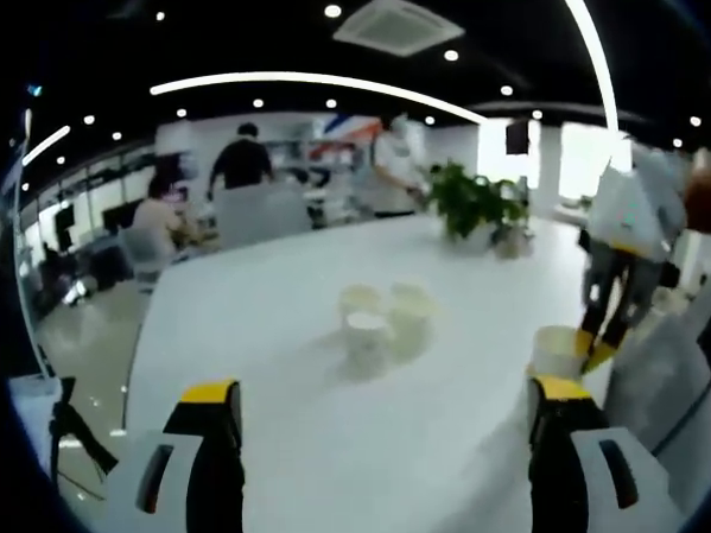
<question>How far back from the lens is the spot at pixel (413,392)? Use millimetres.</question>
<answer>309</answer>
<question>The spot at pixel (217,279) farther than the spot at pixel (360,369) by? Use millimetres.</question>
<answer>351</answer>
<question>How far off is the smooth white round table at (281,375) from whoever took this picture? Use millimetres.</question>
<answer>349</answer>
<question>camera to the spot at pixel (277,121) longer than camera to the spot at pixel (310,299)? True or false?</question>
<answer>True.</answer>
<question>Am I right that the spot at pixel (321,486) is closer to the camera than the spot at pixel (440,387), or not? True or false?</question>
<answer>True.</answer>
